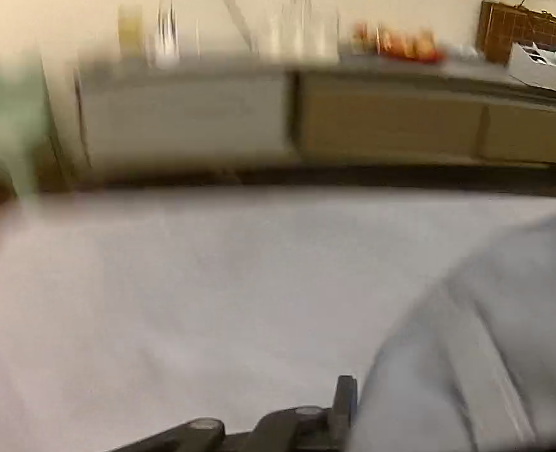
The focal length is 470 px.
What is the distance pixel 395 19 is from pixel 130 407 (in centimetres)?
157.4

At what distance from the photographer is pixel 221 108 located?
4.213ft

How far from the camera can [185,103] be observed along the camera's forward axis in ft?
4.176

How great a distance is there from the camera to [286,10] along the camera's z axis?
1.275 meters

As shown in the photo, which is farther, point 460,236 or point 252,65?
point 252,65

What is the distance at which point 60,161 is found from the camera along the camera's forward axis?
1.609 meters

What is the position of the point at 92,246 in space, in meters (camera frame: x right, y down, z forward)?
(-0.171, 0.015, 0.407)

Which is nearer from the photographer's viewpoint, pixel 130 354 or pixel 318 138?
pixel 130 354

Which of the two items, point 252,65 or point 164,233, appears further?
point 252,65

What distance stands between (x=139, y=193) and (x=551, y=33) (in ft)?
5.251

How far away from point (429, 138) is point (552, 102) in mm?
454

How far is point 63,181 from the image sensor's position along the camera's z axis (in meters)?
1.604

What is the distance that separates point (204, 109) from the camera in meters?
1.285

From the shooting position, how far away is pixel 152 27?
1.445 m

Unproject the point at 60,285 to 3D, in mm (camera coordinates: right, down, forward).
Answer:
(-183, 44, 360)

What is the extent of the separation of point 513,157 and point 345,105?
0.585 m

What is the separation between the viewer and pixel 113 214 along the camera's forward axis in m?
0.453

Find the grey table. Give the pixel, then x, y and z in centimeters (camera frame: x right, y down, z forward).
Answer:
(199,283), at (-6.0, 4.2, 35.4)
